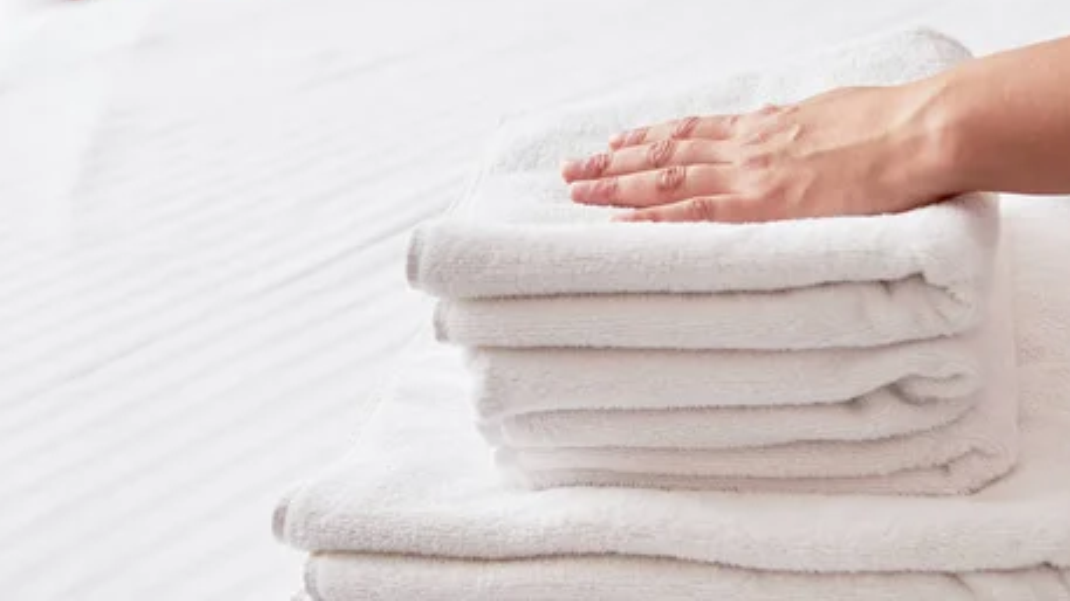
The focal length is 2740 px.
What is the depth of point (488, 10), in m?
2.440
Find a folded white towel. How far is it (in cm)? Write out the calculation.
Location: (710, 256)
Endpoints: (415, 232), (991, 228)
Apparent span = sqrt((991 - 415)**2 + (232 - 228)**2) = 576 px
Physical span ~ 27.4 cm
Depth = focal length * physical span / apparent span = 2740 * 27.4 / 576 = 130.3 cm
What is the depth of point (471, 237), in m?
1.310
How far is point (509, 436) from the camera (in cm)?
133.6
